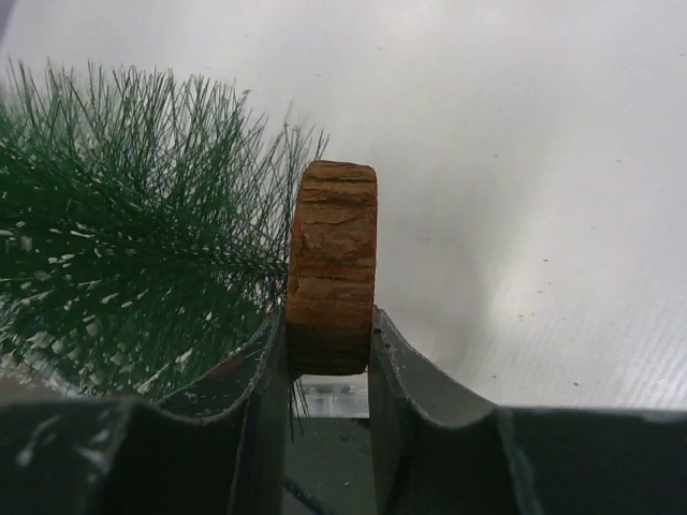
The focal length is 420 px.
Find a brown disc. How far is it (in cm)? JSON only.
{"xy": [333, 265], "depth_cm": 12.4}
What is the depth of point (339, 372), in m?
0.133
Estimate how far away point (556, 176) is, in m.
0.219
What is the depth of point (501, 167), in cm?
23.3
